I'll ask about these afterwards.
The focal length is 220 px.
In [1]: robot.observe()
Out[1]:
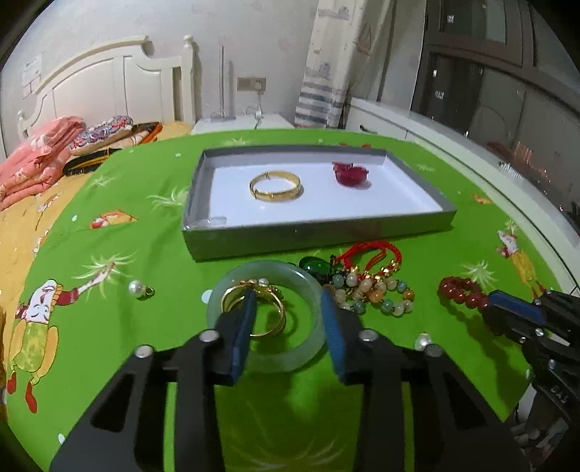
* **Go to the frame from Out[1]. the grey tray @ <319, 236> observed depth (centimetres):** 18
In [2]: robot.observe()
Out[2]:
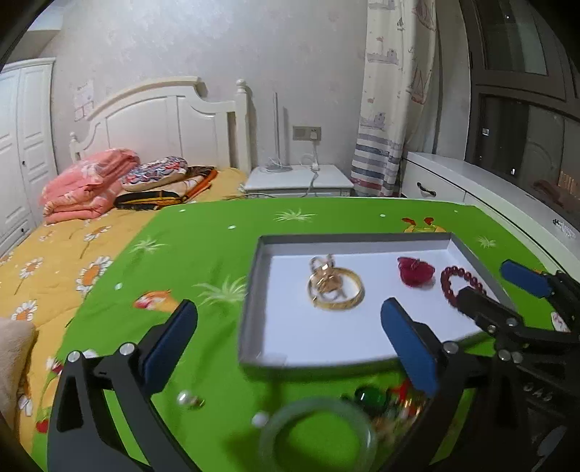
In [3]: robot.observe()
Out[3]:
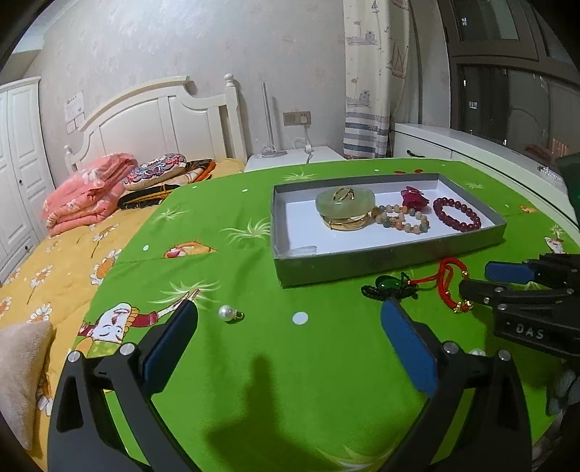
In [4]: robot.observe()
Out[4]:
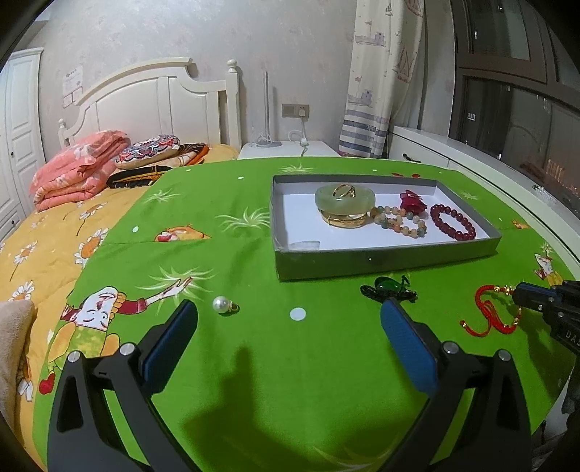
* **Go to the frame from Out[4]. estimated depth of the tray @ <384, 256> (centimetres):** 18
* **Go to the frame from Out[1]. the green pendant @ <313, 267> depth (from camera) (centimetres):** 17
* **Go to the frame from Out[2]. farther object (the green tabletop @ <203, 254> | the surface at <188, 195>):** surface at <188, 195>
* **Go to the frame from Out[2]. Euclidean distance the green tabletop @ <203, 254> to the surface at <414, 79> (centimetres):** 95
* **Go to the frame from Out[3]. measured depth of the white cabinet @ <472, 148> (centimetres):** 44
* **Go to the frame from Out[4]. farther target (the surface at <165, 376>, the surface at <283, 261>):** surface at <283, 261>
